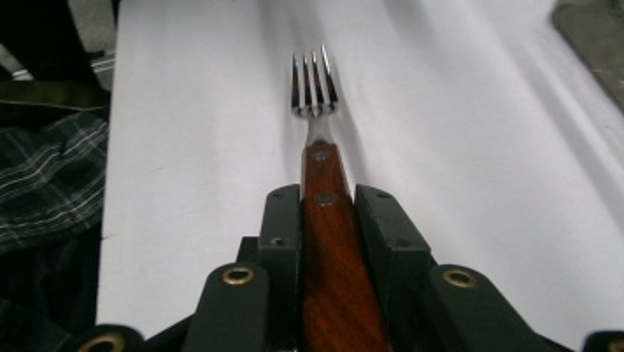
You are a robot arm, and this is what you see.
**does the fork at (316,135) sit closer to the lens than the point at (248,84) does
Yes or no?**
yes

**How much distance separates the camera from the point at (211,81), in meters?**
~0.239 meters

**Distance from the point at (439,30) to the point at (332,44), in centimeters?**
~6.5 centimeters

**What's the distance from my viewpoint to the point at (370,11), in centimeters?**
~25.5 centimeters

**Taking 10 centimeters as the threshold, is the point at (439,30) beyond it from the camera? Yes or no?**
yes

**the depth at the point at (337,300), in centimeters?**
~7.3 centimeters

